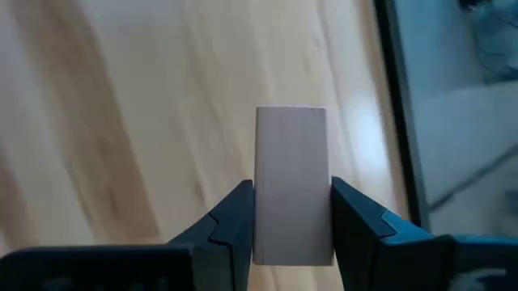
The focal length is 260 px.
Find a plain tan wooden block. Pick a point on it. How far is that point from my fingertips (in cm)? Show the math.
Where the fingertips would meet: at (289, 190), depth ≈ 10.9 cm
Plain tan wooden block: at (292, 235), depth ≈ 9.4 cm
Ahead = object depth - fingertip depth = 9.4 - 10.9 = -1.5 cm
Right of the fingertips ≈ 0.0 cm
Down from the fingertips ≈ 1.4 cm
Distance = √(ahead² + right² + down²) = √((-1.5)² + 0.0² + 1.4²) = 2.1 cm
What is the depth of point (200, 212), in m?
0.23
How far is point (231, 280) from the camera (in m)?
0.06
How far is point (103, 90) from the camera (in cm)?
19.3
